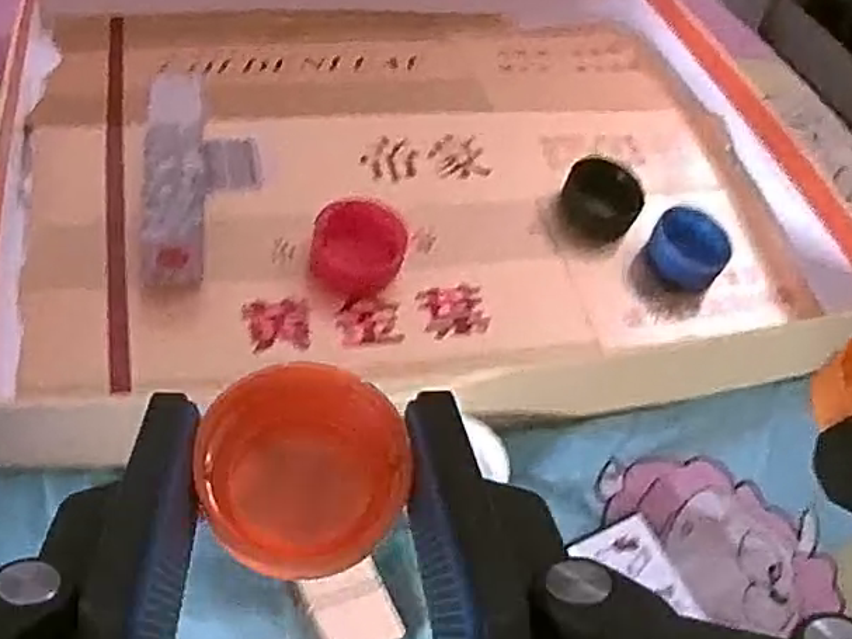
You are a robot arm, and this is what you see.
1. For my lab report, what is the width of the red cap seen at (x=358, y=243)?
30 mm
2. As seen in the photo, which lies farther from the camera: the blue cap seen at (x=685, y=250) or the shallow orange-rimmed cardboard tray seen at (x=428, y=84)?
The shallow orange-rimmed cardboard tray
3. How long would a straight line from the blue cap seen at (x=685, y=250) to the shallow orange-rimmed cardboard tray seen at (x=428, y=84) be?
126 mm
